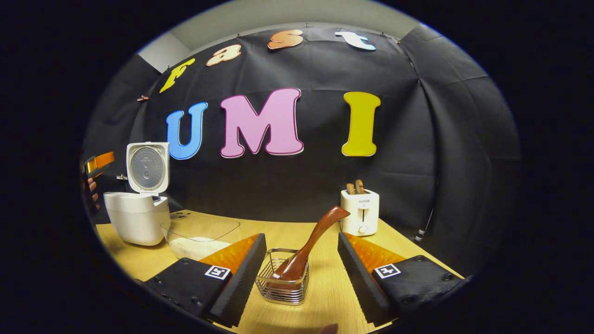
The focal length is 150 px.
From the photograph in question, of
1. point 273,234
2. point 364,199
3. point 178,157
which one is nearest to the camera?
point 364,199

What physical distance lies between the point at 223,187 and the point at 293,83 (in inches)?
24.54

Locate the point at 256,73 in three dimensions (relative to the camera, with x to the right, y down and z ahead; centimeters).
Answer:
(-20.3, -53.4, 54.5)

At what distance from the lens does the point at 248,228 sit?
56.2 centimetres

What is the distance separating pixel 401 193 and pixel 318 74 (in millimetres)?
706

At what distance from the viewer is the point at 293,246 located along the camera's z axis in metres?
0.407

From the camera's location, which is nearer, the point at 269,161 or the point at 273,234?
the point at 273,234

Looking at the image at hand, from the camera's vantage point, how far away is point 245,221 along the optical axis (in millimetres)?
649

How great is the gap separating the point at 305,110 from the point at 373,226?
55.9 centimetres

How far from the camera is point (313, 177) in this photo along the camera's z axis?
0.606 metres

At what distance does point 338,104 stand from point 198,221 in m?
0.892

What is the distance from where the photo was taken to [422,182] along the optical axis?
49.2 centimetres

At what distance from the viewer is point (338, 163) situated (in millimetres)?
590

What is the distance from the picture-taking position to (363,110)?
532 millimetres

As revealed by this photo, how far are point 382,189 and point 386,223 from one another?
0.616 feet

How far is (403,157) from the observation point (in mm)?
529

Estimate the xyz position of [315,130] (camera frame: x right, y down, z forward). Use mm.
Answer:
(66, -180, 564)

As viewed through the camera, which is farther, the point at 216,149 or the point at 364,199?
the point at 216,149

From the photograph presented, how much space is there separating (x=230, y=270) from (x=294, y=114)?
0.587 meters

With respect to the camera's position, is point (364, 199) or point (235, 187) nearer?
point (364, 199)

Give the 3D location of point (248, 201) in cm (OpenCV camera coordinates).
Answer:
(-23.2, 16.0, 64.8)

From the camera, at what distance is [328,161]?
59.0 centimetres

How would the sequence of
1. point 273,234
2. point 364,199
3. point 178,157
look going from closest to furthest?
1. point 364,199
2. point 273,234
3. point 178,157
